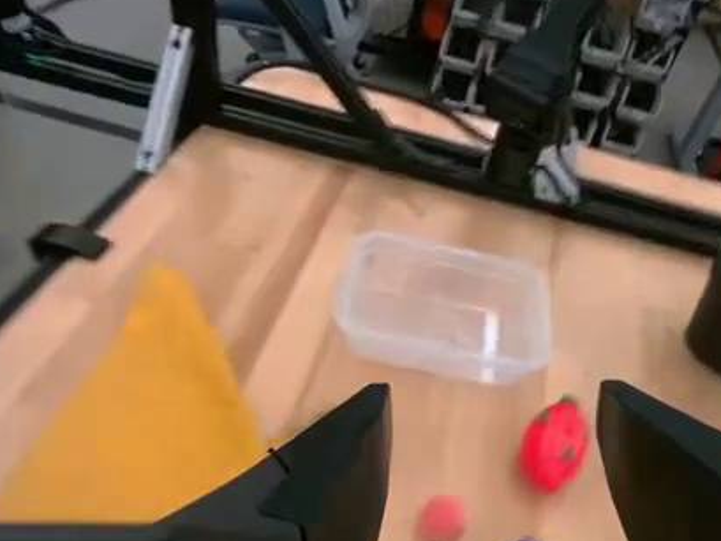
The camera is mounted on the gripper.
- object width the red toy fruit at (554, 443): 5.7 centimeters
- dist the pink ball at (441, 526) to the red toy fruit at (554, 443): 9.7 centimeters
